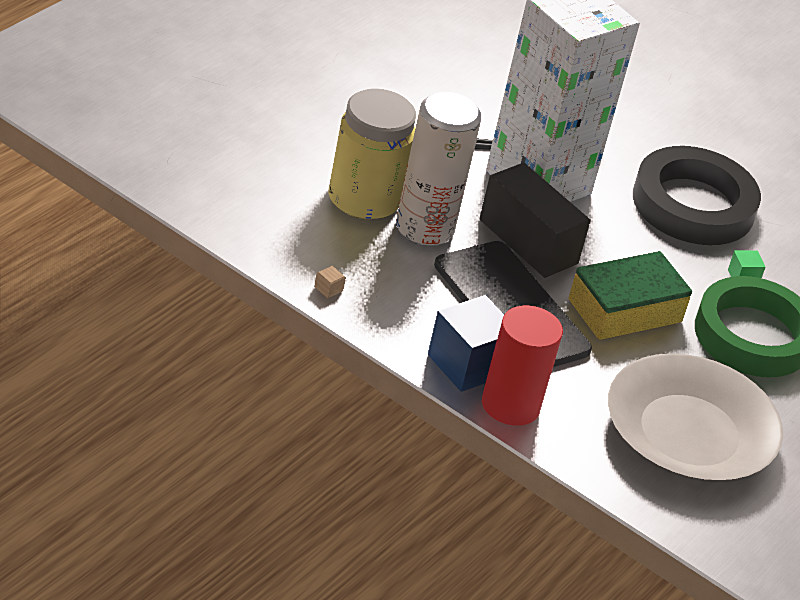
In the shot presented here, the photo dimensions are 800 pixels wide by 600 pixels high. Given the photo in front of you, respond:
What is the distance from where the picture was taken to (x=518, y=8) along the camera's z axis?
230.2cm

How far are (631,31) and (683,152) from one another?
0.635ft

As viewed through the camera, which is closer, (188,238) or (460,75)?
(188,238)

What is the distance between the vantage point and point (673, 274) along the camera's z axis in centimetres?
196.1

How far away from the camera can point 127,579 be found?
2515 mm

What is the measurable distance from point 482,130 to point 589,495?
0.468 meters

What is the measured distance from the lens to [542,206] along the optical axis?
6.487ft

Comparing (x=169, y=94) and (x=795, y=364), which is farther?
(x=169, y=94)

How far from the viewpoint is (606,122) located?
2029 millimetres

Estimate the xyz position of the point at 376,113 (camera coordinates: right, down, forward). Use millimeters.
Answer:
(-20, -160, 1954)

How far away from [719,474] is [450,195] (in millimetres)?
342

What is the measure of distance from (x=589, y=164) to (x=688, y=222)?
103 mm

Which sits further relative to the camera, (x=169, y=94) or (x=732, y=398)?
(x=169, y=94)

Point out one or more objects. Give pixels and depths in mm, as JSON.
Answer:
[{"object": "block", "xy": [746, 264], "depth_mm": 2012}]

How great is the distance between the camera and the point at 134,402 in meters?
2.724

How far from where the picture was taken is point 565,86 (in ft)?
6.424

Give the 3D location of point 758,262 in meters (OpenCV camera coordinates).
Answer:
(0.317, -0.033, 2.017)

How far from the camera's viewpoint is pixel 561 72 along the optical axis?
195.7cm
